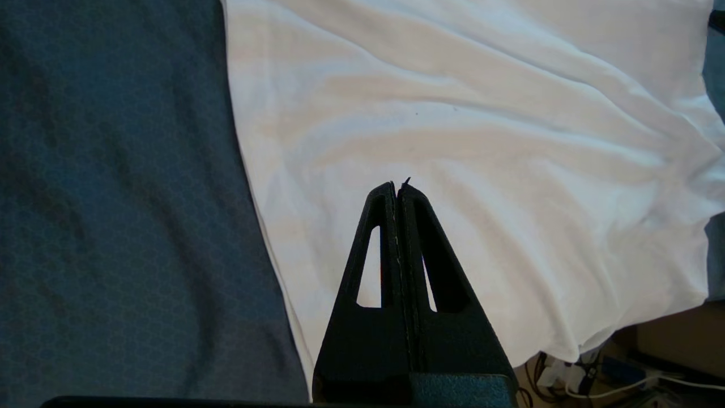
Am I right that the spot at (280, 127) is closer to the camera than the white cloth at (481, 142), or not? Yes.
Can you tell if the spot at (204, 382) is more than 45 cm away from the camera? No.
